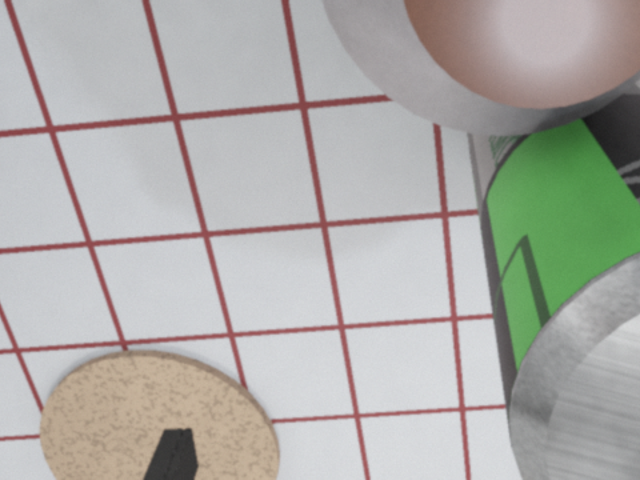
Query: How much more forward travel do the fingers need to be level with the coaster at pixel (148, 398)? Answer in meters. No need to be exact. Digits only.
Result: 0.10
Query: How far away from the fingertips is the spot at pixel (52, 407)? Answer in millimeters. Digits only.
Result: 174
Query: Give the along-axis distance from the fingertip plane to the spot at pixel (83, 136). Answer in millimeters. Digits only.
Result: 103
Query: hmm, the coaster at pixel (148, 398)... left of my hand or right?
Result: left
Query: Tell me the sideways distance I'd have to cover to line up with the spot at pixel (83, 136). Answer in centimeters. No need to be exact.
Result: 9 left
